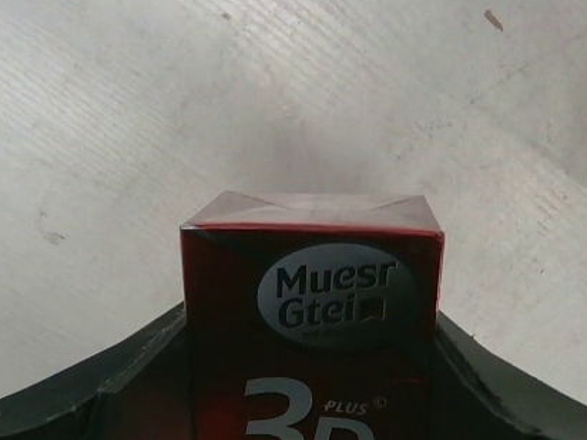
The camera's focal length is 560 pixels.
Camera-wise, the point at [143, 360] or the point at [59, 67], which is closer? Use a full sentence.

For the point at [143, 360] versus the point at [59, 67], closer to the camera is the point at [143, 360].

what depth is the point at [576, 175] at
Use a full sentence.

Relative to the camera, the point at [576, 175] sits at a depth of 28.9cm.

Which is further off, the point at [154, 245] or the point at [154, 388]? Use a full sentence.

From the camera's viewpoint, the farther of the point at [154, 245] and the point at [154, 388] is the point at [154, 245].

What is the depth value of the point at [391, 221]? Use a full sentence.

The distance between the camera and the point at [391, 221] comes out to 11.9cm.

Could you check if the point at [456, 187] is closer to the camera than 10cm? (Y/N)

N

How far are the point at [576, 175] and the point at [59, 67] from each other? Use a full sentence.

A straight line from the point at [576, 175] to the point at [59, 67] would be 25.7cm long.

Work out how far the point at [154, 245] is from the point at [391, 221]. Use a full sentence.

The 3D distance between the point at [154, 245] and the point at [391, 221] comes to 18.2cm.

